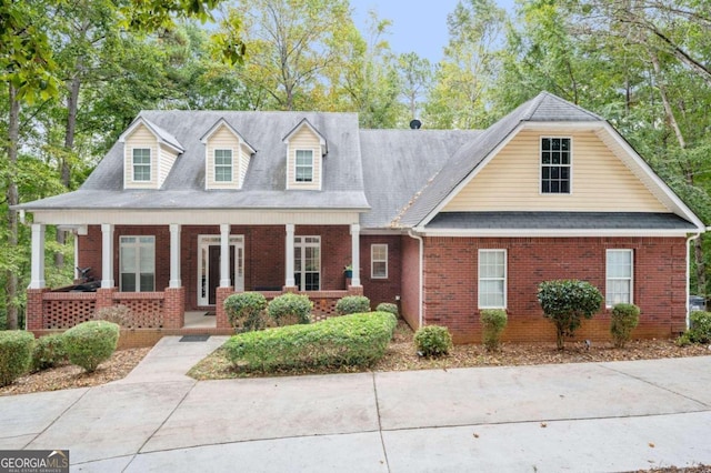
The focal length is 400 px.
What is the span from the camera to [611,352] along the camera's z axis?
9.30m

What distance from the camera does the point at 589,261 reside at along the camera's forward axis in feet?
33.6

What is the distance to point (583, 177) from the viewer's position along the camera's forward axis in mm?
10492

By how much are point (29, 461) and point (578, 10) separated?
16506 mm

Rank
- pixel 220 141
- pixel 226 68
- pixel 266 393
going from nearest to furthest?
1. pixel 266 393
2. pixel 220 141
3. pixel 226 68

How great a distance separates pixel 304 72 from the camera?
24.6 metres

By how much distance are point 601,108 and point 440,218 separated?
10819 mm

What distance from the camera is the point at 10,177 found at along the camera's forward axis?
13844 mm

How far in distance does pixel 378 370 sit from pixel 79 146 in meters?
24.2

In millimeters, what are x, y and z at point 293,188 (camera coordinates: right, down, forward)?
(-2108, -1653, 13711)

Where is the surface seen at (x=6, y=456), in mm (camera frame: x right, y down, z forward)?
(-4381, 2765, 5027)

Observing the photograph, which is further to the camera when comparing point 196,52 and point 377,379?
point 196,52

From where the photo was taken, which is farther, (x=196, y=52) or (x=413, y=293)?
(x=196, y=52)

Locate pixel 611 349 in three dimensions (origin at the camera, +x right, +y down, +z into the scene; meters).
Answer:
(6.13, 2.70, 9.60)

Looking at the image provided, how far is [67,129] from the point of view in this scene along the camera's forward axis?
65.2ft

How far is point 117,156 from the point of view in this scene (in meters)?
15.1

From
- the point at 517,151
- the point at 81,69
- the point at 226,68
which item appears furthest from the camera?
the point at 226,68

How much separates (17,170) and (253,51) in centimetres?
1404

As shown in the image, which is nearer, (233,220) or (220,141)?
(233,220)

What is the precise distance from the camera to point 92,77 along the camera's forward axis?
18.6m

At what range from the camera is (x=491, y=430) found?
5457 millimetres

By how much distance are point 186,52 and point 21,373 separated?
852 inches

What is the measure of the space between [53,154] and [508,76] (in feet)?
68.9
